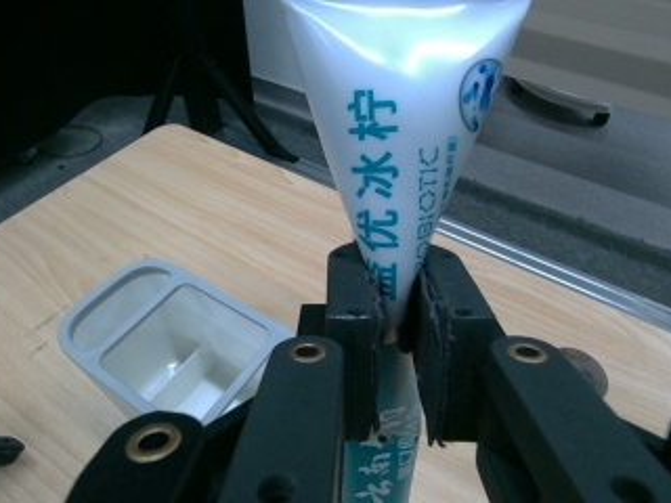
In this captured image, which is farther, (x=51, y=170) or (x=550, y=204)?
(x=51, y=170)

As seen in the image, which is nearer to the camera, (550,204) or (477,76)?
(477,76)

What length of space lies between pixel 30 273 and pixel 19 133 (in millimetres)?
1267

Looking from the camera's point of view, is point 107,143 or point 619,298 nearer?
point 619,298

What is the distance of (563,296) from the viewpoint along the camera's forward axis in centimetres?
41.3

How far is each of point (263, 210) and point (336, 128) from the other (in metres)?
0.425

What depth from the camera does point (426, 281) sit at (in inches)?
3.53

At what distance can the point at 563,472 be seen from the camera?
49 mm

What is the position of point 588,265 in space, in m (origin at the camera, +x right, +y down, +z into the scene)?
(0.691, 0.037, 1.220)

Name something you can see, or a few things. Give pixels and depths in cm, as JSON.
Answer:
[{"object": "tube", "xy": [399, 135], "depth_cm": 7.1}, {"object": "bin", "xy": [166, 340], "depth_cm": 29.8}]

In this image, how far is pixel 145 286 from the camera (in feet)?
0.997

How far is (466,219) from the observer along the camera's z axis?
1344mm

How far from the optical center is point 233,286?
1.389 feet

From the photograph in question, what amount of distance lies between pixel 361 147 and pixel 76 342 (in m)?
0.259

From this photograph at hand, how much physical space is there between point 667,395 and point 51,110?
171.7 centimetres

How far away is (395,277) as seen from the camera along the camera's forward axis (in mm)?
89

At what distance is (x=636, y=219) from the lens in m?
1.324

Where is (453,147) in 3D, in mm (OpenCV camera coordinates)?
(19, -17, 74)
